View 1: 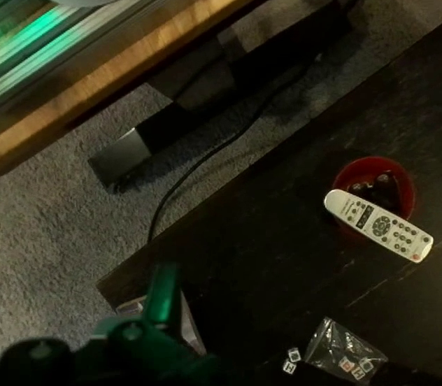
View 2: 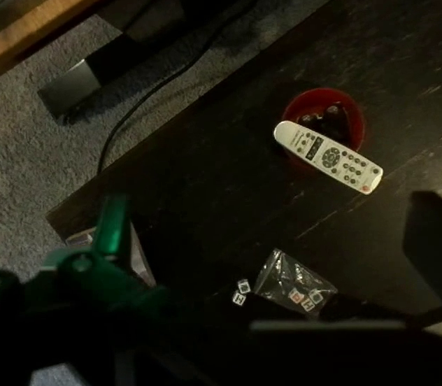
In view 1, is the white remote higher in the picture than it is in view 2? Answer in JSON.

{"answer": "no"}

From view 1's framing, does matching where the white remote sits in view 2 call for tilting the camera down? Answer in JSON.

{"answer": "yes"}

